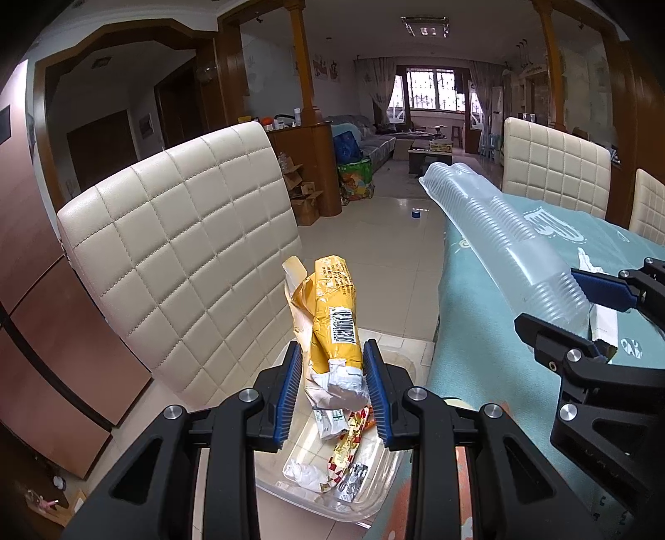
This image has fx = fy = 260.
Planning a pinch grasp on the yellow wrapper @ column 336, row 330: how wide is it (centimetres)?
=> Approximately 2.0 cm.
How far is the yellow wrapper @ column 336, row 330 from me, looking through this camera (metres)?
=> Approximately 0.115 m.
